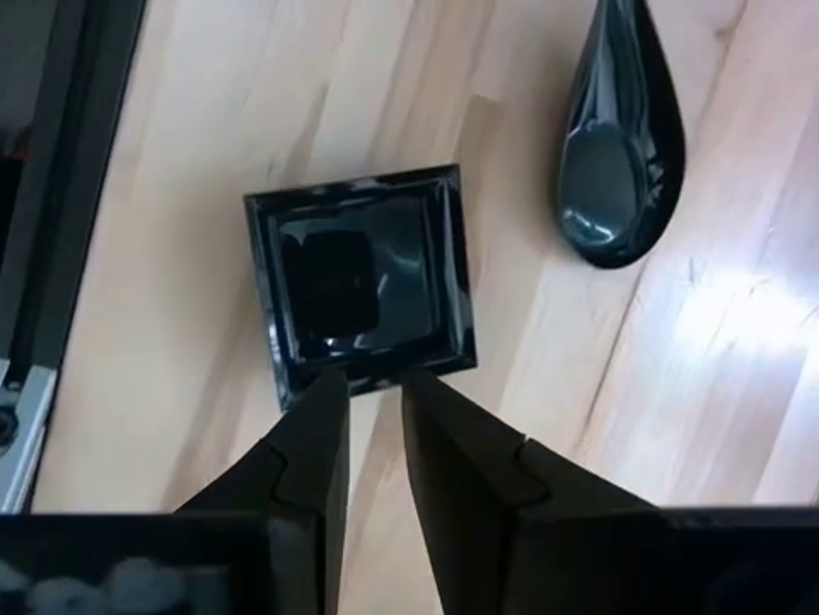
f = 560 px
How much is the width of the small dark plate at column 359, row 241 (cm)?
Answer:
6.0 cm
